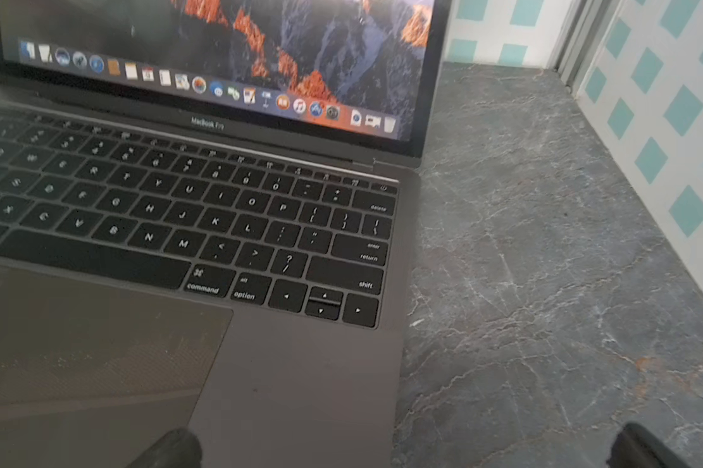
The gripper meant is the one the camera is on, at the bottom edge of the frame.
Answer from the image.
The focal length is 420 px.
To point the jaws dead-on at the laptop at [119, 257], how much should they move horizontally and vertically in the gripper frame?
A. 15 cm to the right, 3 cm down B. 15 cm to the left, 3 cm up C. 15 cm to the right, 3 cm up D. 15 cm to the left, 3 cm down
D.
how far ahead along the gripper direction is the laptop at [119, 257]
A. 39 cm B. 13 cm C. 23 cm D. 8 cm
B.
